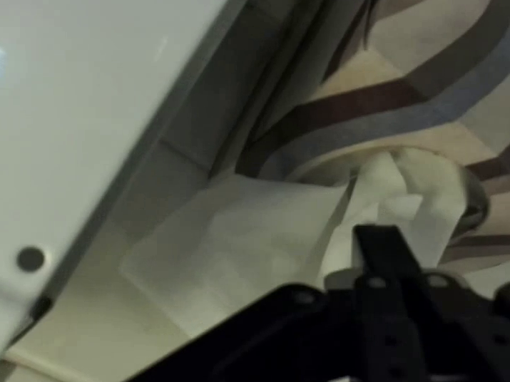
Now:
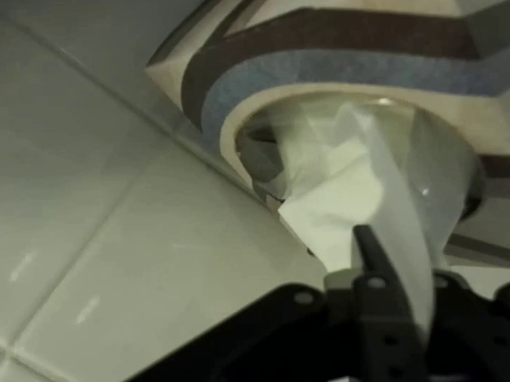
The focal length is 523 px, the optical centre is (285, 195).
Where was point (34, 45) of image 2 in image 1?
[176, 161]
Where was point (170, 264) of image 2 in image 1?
hidden
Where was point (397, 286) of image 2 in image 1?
on the gripper
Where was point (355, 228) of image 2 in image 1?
moved
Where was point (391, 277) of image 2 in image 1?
on the gripper
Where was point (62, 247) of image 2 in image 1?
hidden
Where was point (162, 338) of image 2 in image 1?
out of view
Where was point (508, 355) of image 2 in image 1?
on the gripper
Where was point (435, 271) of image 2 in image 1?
on the gripper
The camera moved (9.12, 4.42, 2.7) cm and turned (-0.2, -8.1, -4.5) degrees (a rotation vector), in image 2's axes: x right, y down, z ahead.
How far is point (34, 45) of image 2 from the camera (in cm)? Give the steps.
Same point in image 1: (176, 161)
Lens distortion: small
With the camera's turn undone = (176, 161) rotated by (0.2, 8.1, 4.5) degrees = (254, 154)
Parallax in x = 254 - 34 = 220 px
Pixels from centre = 254 - 285 = -31 px
Depth = (focal length × move right - pixels from centre × move ahead) / parallax = (523 × 9.12 - (-31) × 2.7) / 220 = (4769.76 - (-83.7)) / 220 = 4853.46 / 220 = 22.1 cm
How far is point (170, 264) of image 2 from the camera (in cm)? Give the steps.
Same point in image 1: hidden, so can't triangulate
Depth by eye ≈ 22.3 cm
